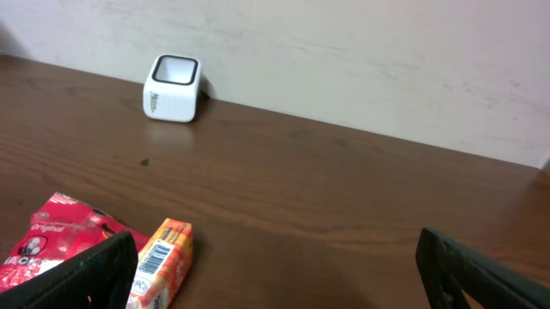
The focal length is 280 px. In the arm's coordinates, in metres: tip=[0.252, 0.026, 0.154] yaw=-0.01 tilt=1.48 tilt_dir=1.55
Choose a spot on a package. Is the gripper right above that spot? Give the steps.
Package: at (167, 252)
Where the gripper would land: below the image
Offset right in the image ≈ -0.067 m
Offset up in the image ≈ 0.083 m
Image right, in the arm's axes = (cos(yaw), sin(yaw)) = (cos(-0.01), sin(-0.01)) = (1.000, -0.010)
Image up, in the arm's axes = (-sin(yaw), cos(yaw)) = (0.010, 1.000)
Move = offset right * image right + offset up * image up = -0.067 * (1.000, -0.010) + 0.083 * (0.010, 1.000) = (-0.066, 0.084) m
Goal = tip + move = (0.252, 0.026) + (-0.066, 0.084) = (0.186, 0.110) m
Length of the move = sqrt((-0.066)^2 + 0.084^2) = 0.107 m
Lined up (within 0.02 m)? 0.107 >= 0.02, so no
